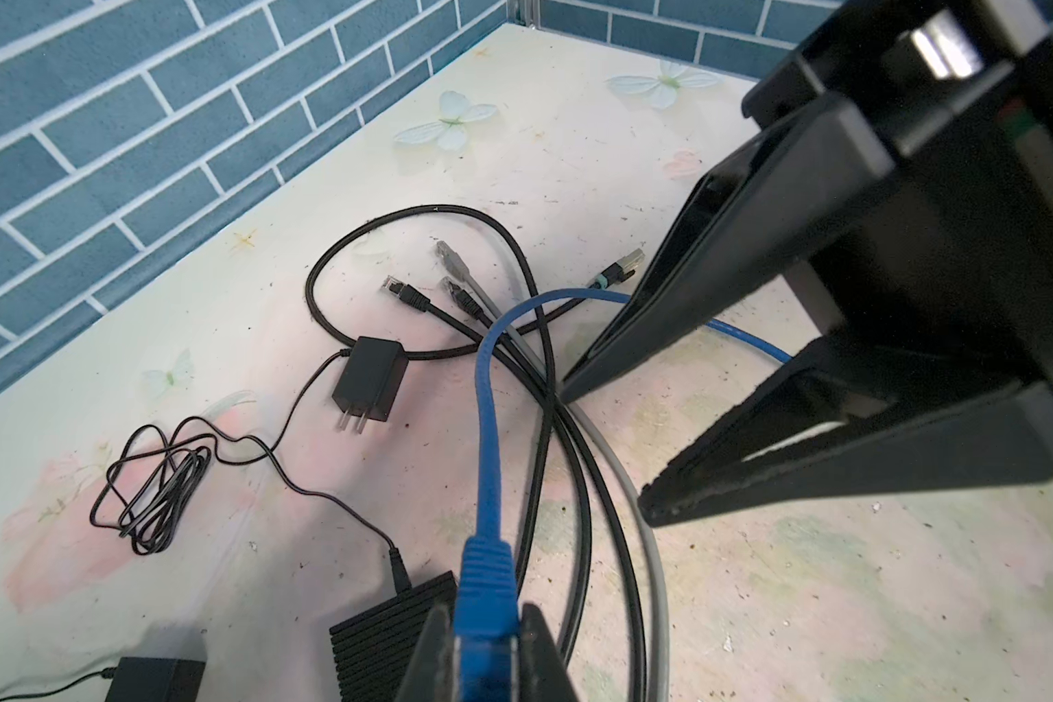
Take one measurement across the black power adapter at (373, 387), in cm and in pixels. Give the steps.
Physical size ≈ 4.0 cm
Edges: (340, 375), (395, 395)
Size in the image = √((395 − 340)² + (395 − 375)²) = 59 px
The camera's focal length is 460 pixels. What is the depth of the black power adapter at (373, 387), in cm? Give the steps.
Distance from the camera = focal length × physical size / size in the image = 460 × 4.0 / 59 = 31.2 cm
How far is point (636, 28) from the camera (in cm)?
59.9
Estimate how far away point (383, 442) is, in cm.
31.9
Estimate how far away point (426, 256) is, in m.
0.41
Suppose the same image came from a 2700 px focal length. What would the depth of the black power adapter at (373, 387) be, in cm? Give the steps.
Distance from the camera = focal length × physical size / size in the image = 2700 × 4.0 / 59 = 183.1 cm
